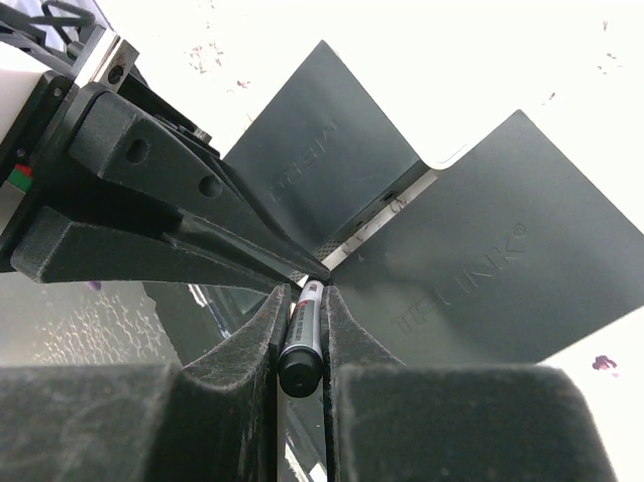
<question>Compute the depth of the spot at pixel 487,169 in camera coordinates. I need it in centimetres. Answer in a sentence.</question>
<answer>Looking through the camera, the spot at pixel 487,169 is about 19.1 centimetres away.</answer>
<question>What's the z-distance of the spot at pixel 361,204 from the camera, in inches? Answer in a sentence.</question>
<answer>The distance between the lens and the spot at pixel 361,204 is 8.9 inches.</answer>
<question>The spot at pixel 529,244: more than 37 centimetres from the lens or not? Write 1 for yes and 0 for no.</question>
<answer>0</answer>
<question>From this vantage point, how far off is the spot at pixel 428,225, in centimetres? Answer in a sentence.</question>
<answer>The spot at pixel 428,225 lies at roughly 20.7 centimetres from the camera.</answer>
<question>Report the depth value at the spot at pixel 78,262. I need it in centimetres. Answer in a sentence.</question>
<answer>In camera coordinates, the spot at pixel 78,262 has a depth of 11.7 centimetres.</answer>
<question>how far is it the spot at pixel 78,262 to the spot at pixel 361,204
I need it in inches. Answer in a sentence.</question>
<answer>Taking depth into account, the spot at pixel 78,262 and the spot at pixel 361,204 are 5.8 inches apart.</answer>
